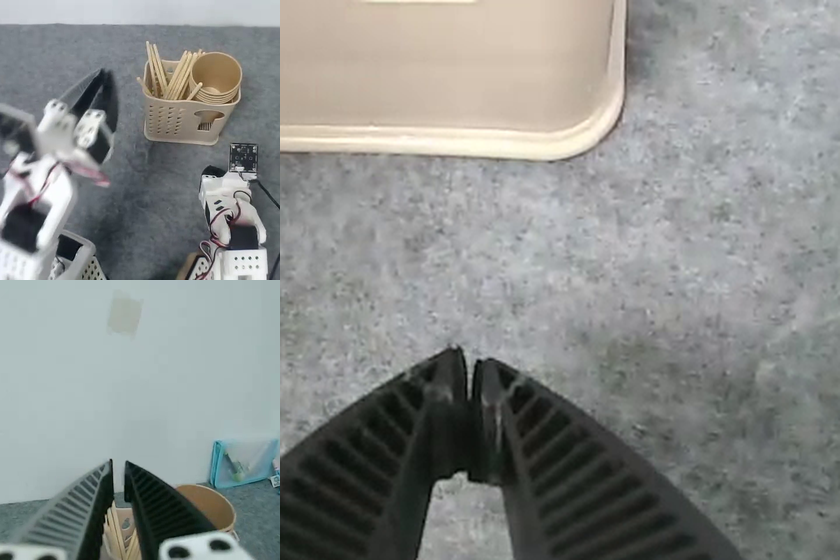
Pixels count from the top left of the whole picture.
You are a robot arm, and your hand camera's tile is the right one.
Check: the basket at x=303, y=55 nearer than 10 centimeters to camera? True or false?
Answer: false
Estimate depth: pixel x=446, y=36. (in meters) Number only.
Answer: 0.149
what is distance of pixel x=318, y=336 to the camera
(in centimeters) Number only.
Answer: 17.7
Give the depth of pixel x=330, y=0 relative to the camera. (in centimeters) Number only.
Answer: 13.9
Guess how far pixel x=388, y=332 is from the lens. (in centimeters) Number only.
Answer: 17.7
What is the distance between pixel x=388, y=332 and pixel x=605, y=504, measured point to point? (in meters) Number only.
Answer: 0.089
